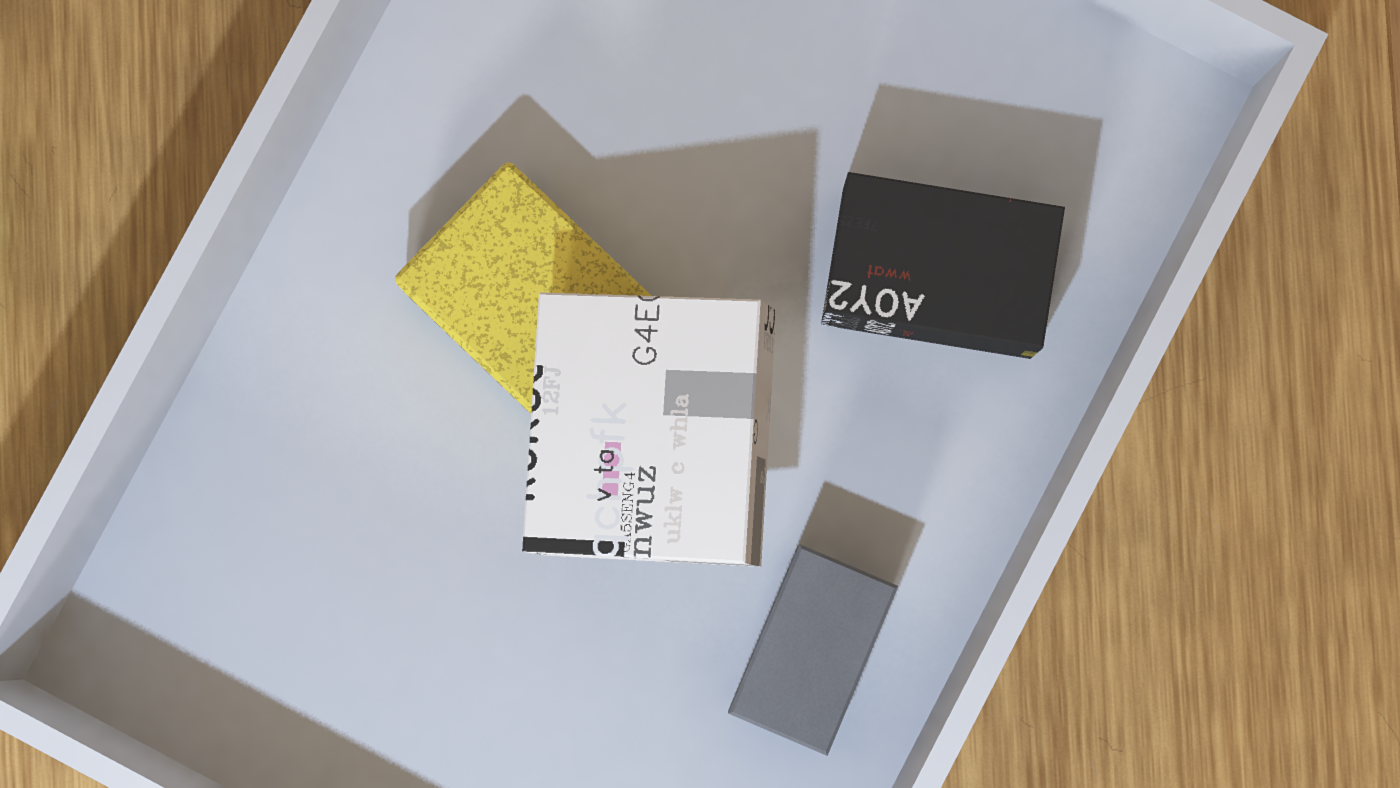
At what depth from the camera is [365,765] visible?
982 mm

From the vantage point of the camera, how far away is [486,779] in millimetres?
981

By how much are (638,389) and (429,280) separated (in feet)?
0.294

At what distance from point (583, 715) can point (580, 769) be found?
19 millimetres

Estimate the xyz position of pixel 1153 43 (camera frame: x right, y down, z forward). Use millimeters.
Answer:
(160, -124, 1001)

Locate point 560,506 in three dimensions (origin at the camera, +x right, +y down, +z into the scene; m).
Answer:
(-0.045, 0.037, 0.925)

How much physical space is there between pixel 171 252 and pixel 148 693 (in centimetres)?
15.5

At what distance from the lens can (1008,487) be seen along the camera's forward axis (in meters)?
0.988

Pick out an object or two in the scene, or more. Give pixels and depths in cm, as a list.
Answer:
- block (812,649): 95.0 cm

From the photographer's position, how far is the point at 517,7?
1003 mm

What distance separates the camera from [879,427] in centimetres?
99.0

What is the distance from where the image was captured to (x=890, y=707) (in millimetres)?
982

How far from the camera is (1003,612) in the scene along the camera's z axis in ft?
2.996

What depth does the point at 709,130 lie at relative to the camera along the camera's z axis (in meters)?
0.999

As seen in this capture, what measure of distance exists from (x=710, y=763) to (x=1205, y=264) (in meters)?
0.241
